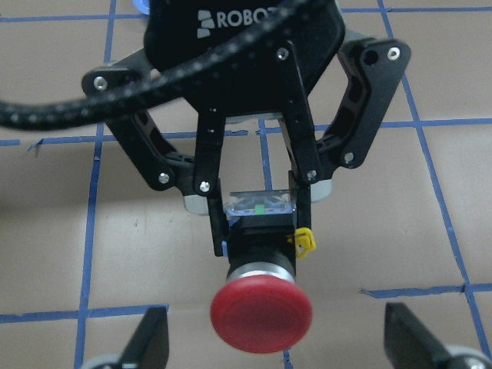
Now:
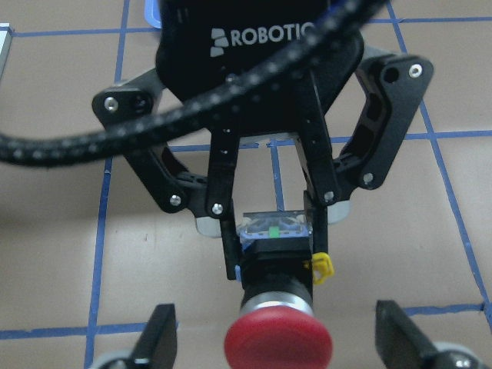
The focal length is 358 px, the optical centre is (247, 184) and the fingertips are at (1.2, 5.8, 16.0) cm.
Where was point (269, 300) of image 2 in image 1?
[253, 269]
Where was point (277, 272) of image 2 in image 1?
[261, 245]
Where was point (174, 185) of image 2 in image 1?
[163, 163]
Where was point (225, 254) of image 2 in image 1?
[213, 232]
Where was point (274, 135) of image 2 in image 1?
[260, 116]
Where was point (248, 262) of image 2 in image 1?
[234, 237]
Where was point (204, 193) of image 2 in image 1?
[191, 171]
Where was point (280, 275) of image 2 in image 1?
[264, 248]
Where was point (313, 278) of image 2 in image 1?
[296, 253]
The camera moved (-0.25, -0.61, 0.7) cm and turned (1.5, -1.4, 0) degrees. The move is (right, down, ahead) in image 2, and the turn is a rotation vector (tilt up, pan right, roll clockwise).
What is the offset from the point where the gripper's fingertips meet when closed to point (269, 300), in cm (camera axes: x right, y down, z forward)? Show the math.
Match in image 1: (253, 269)
Lens distortion: small
Without the rotation = (253, 269) rotated by (-1.5, 1.4, 0) degrees = (262, 279)
Parallax in y = 279 - 300 = -21 px
Pixels from centre = 279 - 184 = 95 px
Depth = (focal length * move down - pixels from centre * move ahead) / parallax = (358 * (-0.61) - 95 * 0.7) / (-21) = (-218.38 - 66.5) / (-21) = -284.88 / (-21) = 13.6 cm
Right of the camera = (x - centre x) * depth / focal length = (269 - 247) * 13.6 / 358 = 0.8 cm
Down from the camera = (y - centre y) * depth / focal length = (300 - 184) * 13.6 / 358 = 4.4 cm
Offset = (right, down, depth) - fingertips = (0.8, 4.4, 13.6) - (1.2, 5.8, 16.0) = (-0.4, -1.4, -2.4) cm
Between the fingers? maybe
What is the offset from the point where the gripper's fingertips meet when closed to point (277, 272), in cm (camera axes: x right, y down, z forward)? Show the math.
Match in image 1: (261, 245)
Lens distortion: small
Without the rotation = (261, 245) rotated by (-1.5, 1.4, 0) degrees = (270, 255)
Parallax in y = 255 - 272 = -17 px
Pixels from centre = 255 - 184 = 71 px
Depth = (focal length * move down - pixels from centre * move ahead) / parallax = (358 * (-0.61) - 71 * 0.7) / (-17) = (-218.38 - 49.7) / (-17) = -268.08 / (-17) = 15.8 cm
Right of the camera = (x - centre x) * depth / focal length = (277 - 247) * 15.8 / 358 = 1.3 cm
Down from the camera = (y - centre y) * depth / focal length = (272 - 184) * 15.8 / 358 = 3.9 cm
Offset = (right, down, depth) - fingertips = (1.3, 3.9, 15.8) - (1.2, 5.8, 16.0) = (0.1, -1.9, -0.2) cm
Between the fingers? no
